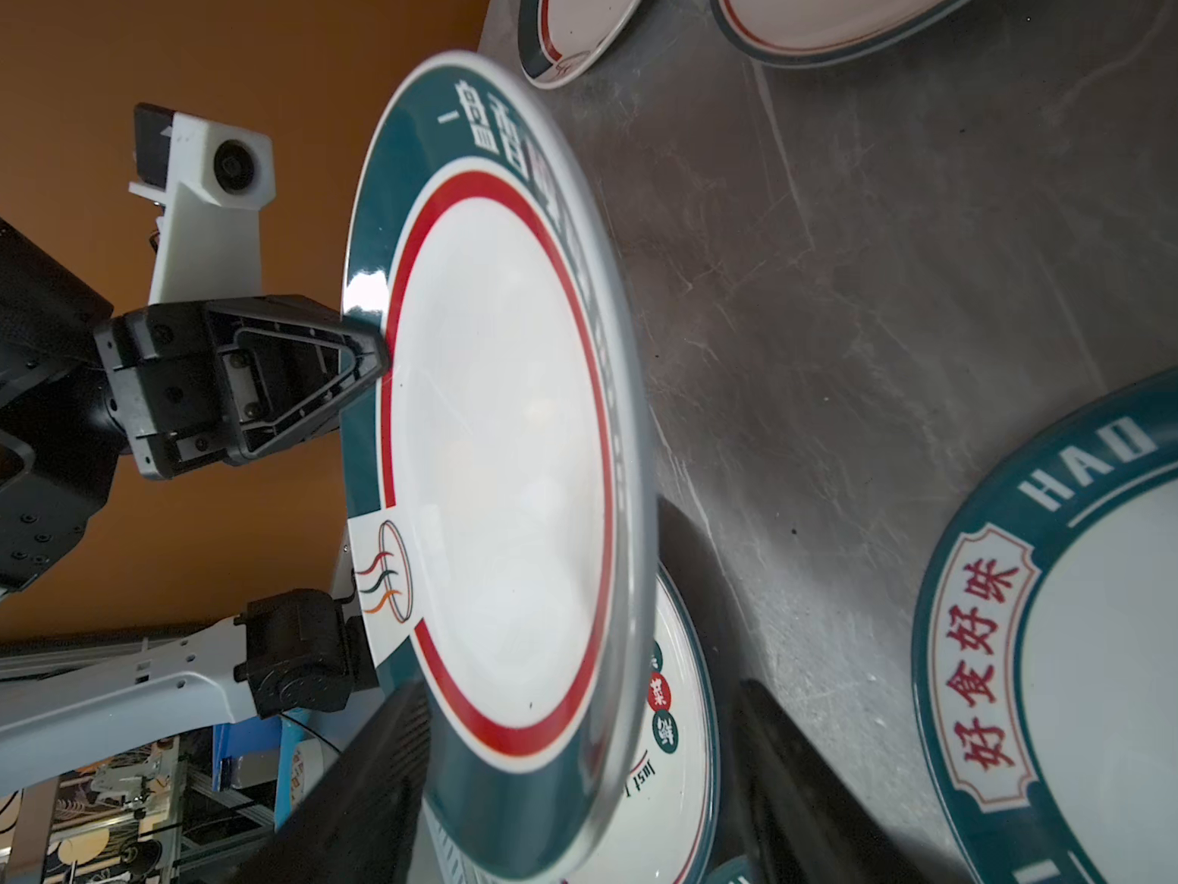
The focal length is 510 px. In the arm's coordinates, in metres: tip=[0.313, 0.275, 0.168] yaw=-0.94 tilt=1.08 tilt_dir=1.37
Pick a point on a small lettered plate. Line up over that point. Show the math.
Small lettered plate: at (1117, 654)
Spot straight below the gripper: (900, 626)
Gap right in the image ≈ 0.057 m
Gap up in the image ≈ -0.001 m
Image right, in the arm's axes = (cos(yaw), sin(yaw)) = (cos(-0.94), sin(-0.94)) = (0.590, -0.808)
Image up, in the arm's axes = (-sin(yaw), cos(yaw)) = (0.808, 0.590)
Move = gap right × image right + gap up × image up = 0.057 × (0.590, -0.808) + (-0.001) × (0.808, 0.590) = (0.033, -0.047) m
Target = tip + move = (0.313, 0.275) + (0.033, -0.047) = (0.346, 0.228) m
Distance to move = √(0.033² + (-0.047)²) = 0.057 m
Lined up to begin with (within 0.02 m)? 0.057 ≥ 0.02, so no
